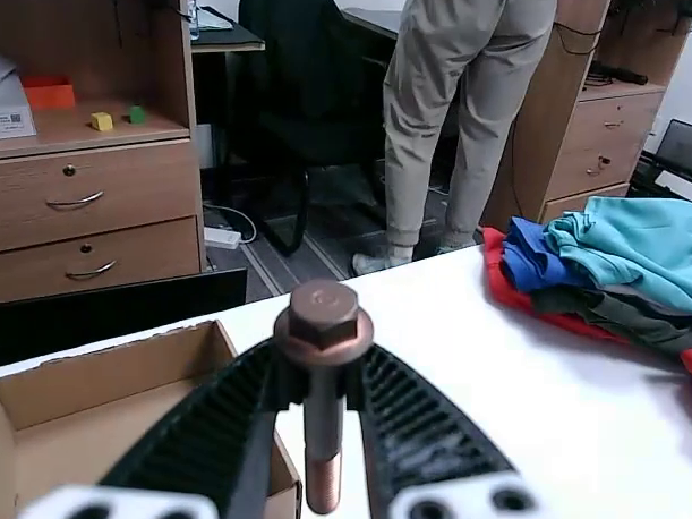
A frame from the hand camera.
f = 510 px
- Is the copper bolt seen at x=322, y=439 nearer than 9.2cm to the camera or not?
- no
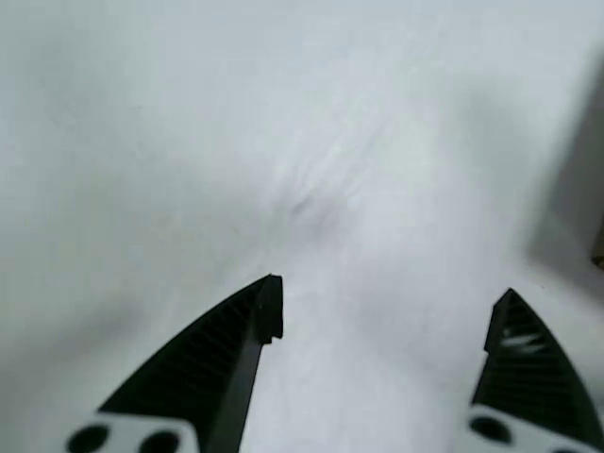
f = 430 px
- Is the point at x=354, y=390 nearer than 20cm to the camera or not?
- yes
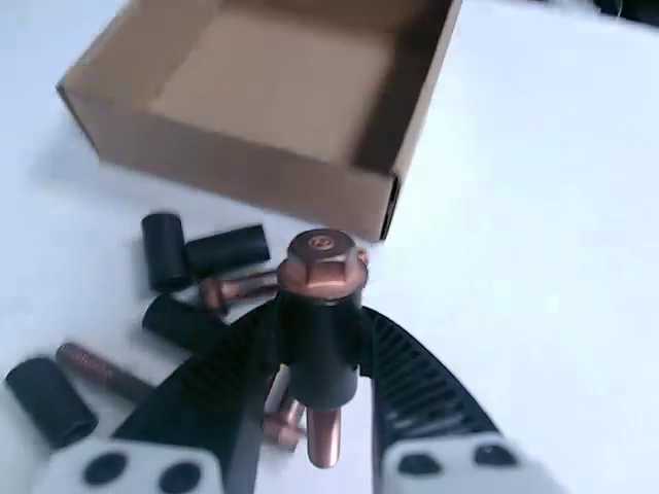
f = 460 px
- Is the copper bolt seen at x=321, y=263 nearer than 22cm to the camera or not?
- yes
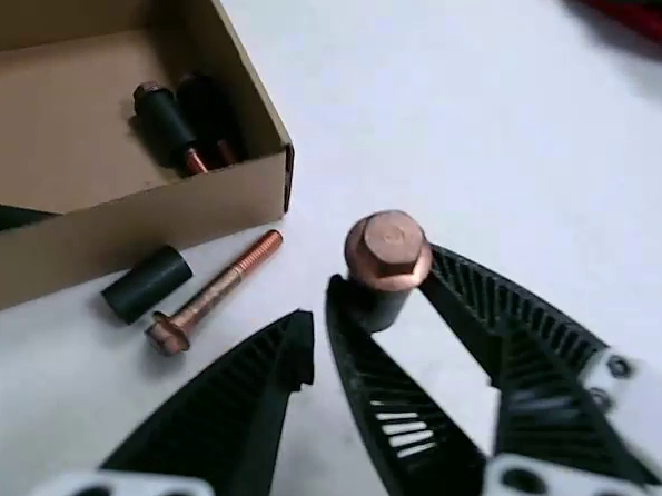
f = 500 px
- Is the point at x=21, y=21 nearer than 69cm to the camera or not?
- yes
